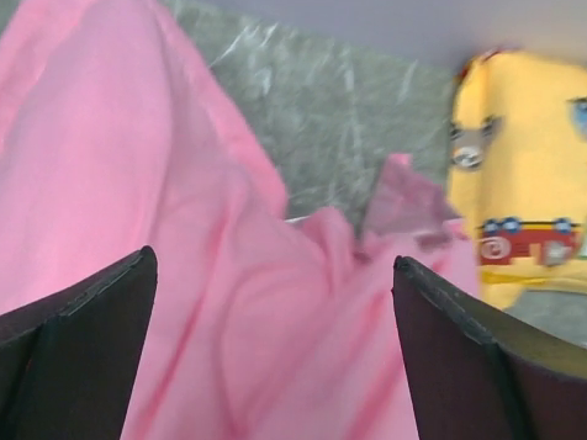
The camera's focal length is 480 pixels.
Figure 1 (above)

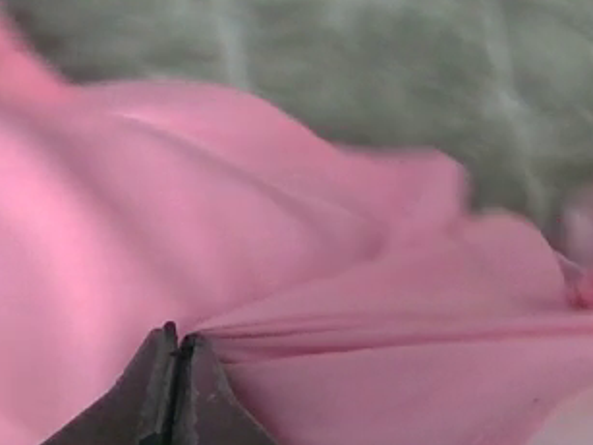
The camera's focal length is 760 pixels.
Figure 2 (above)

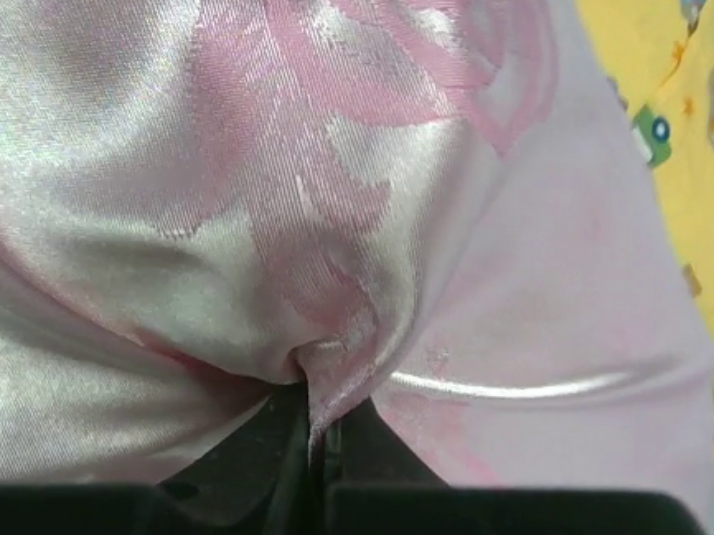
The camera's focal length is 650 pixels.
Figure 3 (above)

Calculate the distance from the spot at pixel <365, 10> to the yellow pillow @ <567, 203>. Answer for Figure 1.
The direct distance between the spot at pixel <365, 10> and the yellow pillow @ <567, 203> works out to 29.6 cm.
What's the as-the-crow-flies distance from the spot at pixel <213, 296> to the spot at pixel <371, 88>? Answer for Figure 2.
The direct distance between the spot at pixel <213, 296> and the spot at pixel <371, 88> works out to 15.3 cm.
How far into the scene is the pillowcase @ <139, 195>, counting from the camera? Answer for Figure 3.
From where the picture was taken, the pillowcase @ <139, 195> is about 12.2 cm away.
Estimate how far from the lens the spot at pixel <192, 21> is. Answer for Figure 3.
The spot at pixel <192, 21> lies at roughly 12.5 cm from the camera.
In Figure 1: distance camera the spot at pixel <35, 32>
The distance from the camera to the spot at pixel <35, 32> is 30.6 cm.
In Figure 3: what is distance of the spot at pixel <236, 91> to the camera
The spot at pixel <236, 91> is at a depth of 12.6 cm.
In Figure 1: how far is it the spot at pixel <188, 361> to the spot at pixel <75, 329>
The spot at pixel <188, 361> and the spot at pixel <75, 329> sit about 14.7 cm from each other.
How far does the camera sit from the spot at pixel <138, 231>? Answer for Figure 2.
The picture puts the spot at pixel <138, 231> at a depth of 20.6 cm.
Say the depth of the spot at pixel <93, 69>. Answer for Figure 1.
The distance from the camera to the spot at pixel <93, 69> comes out to 28.3 cm.
